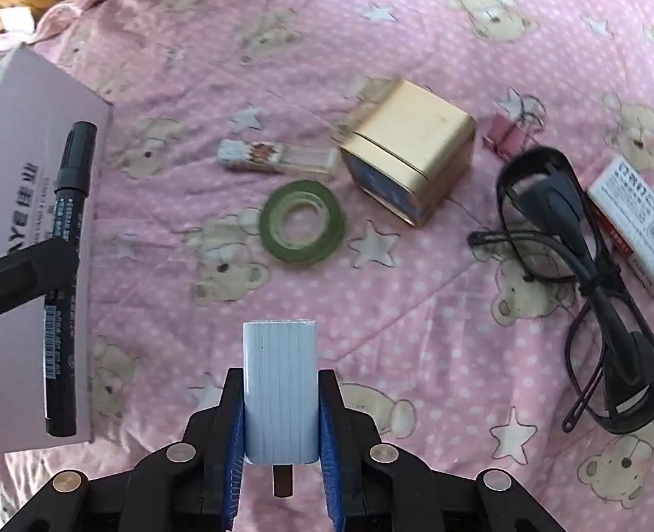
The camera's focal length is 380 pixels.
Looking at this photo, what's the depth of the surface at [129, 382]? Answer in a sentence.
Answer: Seen from the camera, the surface at [129, 382] lies at a depth of 8.9 inches.
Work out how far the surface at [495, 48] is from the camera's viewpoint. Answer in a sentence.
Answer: Measured from the camera, the surface at [495, 48] is 8.1 inches away.
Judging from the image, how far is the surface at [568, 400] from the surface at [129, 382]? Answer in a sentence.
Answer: The estimated distance from the surface at [129, 382] to the surface at [568, 400] is 10.6 inches.
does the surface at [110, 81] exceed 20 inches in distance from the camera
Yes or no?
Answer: no
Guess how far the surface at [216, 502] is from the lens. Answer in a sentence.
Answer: Along the camera's viewing axis, the surface at [216, 502] is 2.5 inches out.
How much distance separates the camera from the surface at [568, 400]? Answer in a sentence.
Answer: From the lens, the surface at [568, 400] is about 6.1 inches away.
